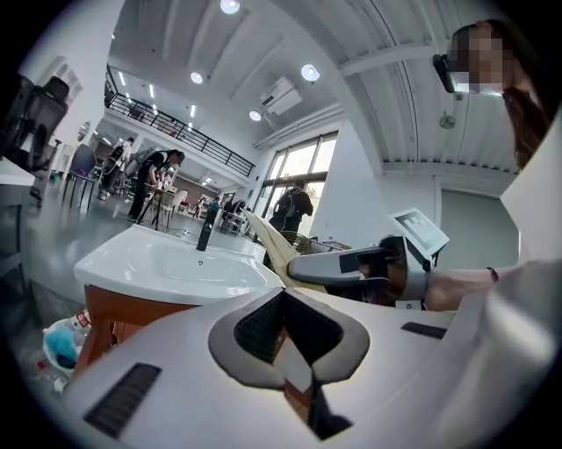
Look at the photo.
How far apart are the sink located at column 176, row 263 and the point at column 264, row 182 in real space, point to point (meters)? Answer in JSON. -> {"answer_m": 5.61}
How far back from the lens is the point at column 220, row 138 (meters)? Answer in JSON. -> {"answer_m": 5.25}
depth from camera for the sink located at column 176, row 263
[meters] Answer in JSON. -> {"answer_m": 0.40}
How far into the scene is the point at column 366, row 198, counting from the camera (meters)? Answer in JSON. -> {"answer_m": 2.25}
What's the depth to the point at column 384, row 160 (meters)? Answer in JSON. -> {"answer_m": 2.02}
At what distance from the camera does the point at column 368, row 232 appear (meters)? Answer in JSON. -> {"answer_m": 2.08}
